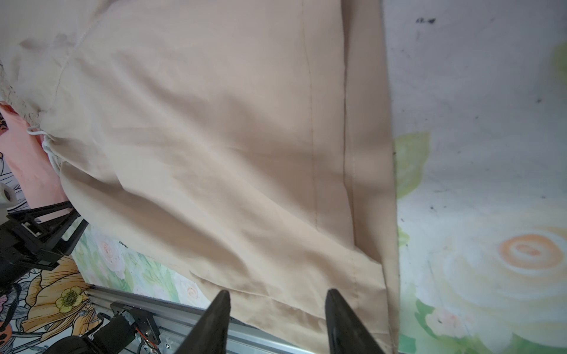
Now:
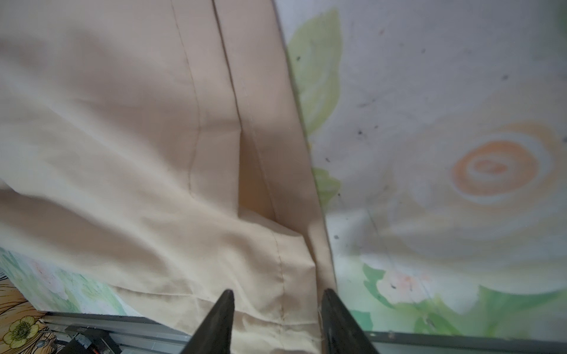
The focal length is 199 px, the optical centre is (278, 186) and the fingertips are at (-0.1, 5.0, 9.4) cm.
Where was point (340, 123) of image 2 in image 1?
[418, 198]
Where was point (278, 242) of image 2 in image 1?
[355, 265]
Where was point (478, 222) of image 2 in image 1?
[515, 286]
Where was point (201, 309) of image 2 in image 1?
[277, 309]
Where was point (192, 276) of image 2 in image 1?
[271, 281]
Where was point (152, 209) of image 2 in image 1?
[251, 224]
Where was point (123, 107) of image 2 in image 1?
[258, 155]
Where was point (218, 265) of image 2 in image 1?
[302, 276]
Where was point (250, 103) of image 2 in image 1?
[355, 166]
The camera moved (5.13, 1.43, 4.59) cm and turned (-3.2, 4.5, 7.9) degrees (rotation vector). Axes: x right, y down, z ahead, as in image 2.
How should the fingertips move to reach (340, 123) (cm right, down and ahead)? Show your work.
In image 1: (418, 198)
Lens distortion: small
Without the rotation = (418, 198) rotated by (3.2, -4.5, -7.9) degrees = (396, 169)
Parallax in x = 396 - 340 = 56 px
Pixels from centre = 396 - 278 = 118 px
Depth = (focal length * move right - pixels from centre * move ahead) / parallax = (199 * 5.13 - 118 * 4.59) / 56 = (1020.87 - 541.62) / 56 = 479.25 / 56 = 8.6 cm
Right of the camera = (x - centre x) * depth / focal length = (340 - 278) * 8.6 / 199 = 2.7 cm
Down from the camera = (y - centre y) * depth / focal length = (123 - 186) * 8.6 / 199 = -2.7 cm
Offset = (right, down, depth) - fingertips = (2.7, -2.7, 8.6) - (-0.1, 5.0, 9.4) = (2.8, -7.7, -0.8) cm
Between the fingers? no
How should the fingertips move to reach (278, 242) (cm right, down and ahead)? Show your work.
In image 1: (355, 265)
Lens distortion: small
Without the rotation = (355, 265) rotated by (3.2, -4.5, -7.9) degrees = (345, 241)
Parallax in x = 345 - 278 = 67 px
Pixels from centre = 345 - 278 = 67 px
Depth = (focal length * move right - pixels from centre * move ahead) / parallax = (199 * 5.13 - 67 * 4.59) / 67 = (1020.87 - 307.53) / 67 = 713.34 / 67 = 10.6 cm
Right of the camera ~ 0.0 cm
Down from the camera ~ 2.8 cm
Offset = (right, down, depth) - fingertips = (0.0, 2.8, 10.6) - (-0.1, 5.0, 9.4) = (0.1, -2.2, 1.2) cm
Between the fingers? no
